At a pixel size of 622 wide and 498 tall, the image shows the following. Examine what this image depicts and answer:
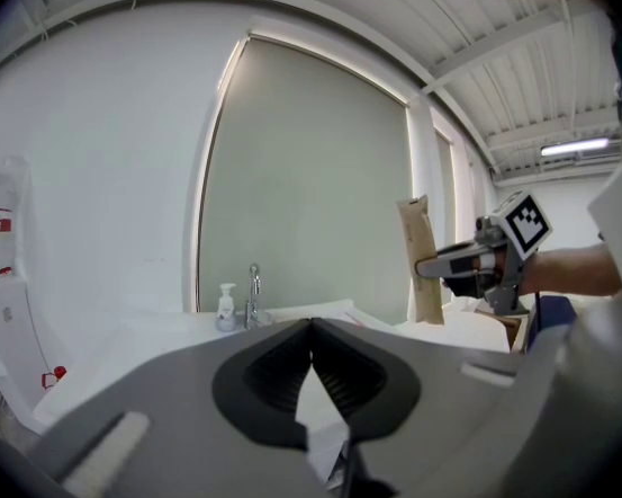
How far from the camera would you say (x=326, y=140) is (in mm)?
905

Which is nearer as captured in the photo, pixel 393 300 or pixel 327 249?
pixel 327 249

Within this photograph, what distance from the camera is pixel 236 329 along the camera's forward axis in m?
0.550

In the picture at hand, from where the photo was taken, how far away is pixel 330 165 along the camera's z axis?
0.922 meters

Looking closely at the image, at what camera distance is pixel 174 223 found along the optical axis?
1.614ft

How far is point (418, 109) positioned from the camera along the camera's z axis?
119.5 centimetres

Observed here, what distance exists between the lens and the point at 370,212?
42.49 inches

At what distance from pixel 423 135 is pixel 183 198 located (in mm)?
1859

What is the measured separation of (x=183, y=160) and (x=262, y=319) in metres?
0.644

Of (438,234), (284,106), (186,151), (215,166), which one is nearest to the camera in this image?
(186,151)

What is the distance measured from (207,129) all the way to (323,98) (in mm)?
773

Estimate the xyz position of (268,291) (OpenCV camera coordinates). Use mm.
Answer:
(-208, 209, 808)

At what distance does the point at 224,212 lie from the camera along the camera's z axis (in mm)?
704

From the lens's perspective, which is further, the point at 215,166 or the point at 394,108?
the point at 394,108

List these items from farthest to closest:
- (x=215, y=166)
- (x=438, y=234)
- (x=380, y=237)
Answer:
(x=438, y=234) → (x=380, y=237) → (x=215, y=166)

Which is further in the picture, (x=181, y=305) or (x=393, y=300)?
(x=393, y=300)

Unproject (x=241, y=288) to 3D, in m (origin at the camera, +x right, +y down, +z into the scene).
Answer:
(-0.325, 0.190, 0.751)

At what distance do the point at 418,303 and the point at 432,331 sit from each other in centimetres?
106.8

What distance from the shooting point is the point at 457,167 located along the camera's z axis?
1730 millimetres

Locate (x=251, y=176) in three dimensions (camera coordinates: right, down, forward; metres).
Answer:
(-0.286, -0.348, 0.743)

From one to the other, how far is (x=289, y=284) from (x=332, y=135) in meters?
0.917

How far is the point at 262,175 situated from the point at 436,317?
83.6 centimetres

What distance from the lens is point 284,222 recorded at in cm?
82.5
